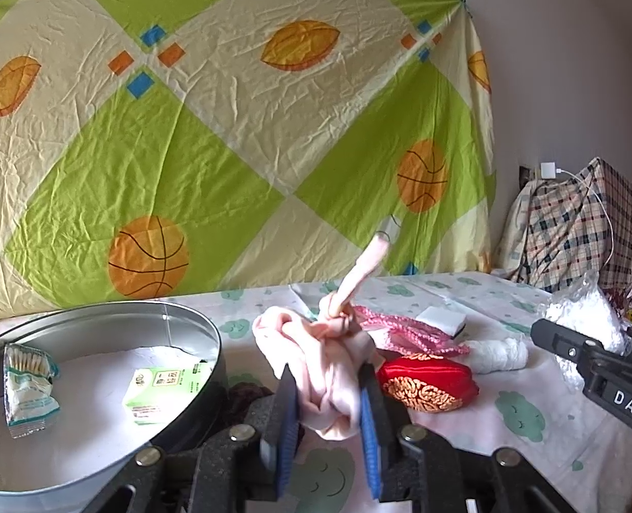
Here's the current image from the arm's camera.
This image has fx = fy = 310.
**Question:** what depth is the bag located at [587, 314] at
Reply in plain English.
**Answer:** That's 13.8 centimeters.

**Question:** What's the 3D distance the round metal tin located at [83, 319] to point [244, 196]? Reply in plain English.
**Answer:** Roughly 31.6 centimeters.

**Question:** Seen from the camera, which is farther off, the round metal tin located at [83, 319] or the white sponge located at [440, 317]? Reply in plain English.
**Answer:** The white sponge is deeper.

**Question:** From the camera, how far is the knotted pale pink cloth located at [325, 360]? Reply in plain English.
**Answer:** Approximately 10.0 centimeters.

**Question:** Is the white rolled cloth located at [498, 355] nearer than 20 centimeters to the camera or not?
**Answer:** No.

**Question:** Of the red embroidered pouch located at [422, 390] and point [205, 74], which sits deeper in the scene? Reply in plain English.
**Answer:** Point [205, 74] sits farther back.

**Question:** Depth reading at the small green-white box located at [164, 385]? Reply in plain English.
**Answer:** Around 19.8 centimeters.

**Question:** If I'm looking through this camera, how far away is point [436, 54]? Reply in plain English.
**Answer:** Maybe 57.5 centimeters.

